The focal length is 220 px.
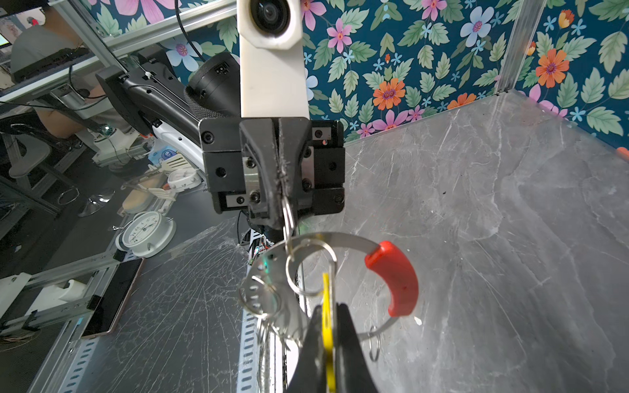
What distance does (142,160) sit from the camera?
1043 mm

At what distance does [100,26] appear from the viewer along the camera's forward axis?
1.543ft

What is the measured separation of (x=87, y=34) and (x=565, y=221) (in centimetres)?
100.3

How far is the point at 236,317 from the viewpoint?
436 mm

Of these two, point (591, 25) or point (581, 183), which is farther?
point (591, 25)

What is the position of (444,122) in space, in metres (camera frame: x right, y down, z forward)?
(0.340, -0.188, 0.662)

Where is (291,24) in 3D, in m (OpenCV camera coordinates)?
(-0.023, -0.091, 0.129)

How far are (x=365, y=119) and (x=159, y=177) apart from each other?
0.72m

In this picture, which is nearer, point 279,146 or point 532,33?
point 279,146

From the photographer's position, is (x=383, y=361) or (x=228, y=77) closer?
(x=228, y=77)

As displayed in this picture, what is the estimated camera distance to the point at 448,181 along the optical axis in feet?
1.73

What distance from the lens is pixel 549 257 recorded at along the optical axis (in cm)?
38.0

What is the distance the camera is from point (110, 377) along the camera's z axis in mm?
422

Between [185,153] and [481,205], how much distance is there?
0.57 metres

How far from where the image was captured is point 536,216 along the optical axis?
1.402 ft

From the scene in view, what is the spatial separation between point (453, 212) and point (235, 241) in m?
0.51

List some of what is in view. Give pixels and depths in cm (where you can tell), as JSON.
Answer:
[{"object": "yellow key", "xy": [326, 286], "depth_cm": 8.6}, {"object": "keyring", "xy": [340, 236]}, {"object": "ring", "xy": [288, 221]}]

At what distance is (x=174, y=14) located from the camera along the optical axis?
482mm
